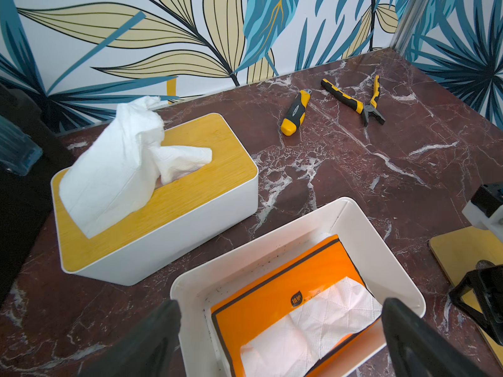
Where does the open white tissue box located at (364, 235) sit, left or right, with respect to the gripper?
right
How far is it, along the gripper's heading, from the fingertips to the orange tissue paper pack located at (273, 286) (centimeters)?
~8.4 centimeters
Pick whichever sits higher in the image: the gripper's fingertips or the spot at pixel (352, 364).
the gripper's fingertips
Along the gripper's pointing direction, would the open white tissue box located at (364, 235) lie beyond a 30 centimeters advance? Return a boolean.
false
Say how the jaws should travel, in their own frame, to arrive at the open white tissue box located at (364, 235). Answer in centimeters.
10.1 centimeters to the right, 7.3 centimeters down, 13.9 centimeters forward
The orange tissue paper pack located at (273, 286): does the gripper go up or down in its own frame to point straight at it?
down
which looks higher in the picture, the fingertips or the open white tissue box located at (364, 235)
the open white tissue box located at (364, 235)
